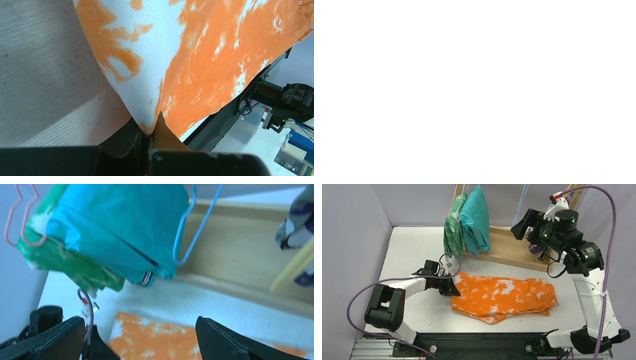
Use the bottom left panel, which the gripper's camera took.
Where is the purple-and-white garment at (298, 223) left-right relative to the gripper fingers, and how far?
17.1 cm to the right

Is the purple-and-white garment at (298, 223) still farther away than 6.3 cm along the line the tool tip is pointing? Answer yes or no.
yes

